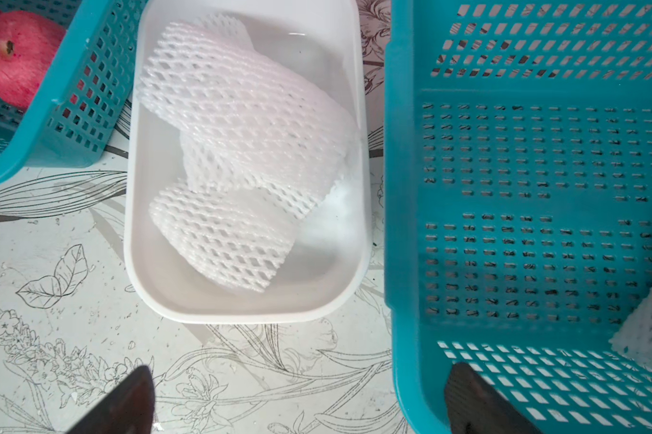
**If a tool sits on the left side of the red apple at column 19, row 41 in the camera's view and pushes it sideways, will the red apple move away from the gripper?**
no

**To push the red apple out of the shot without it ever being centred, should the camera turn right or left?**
right

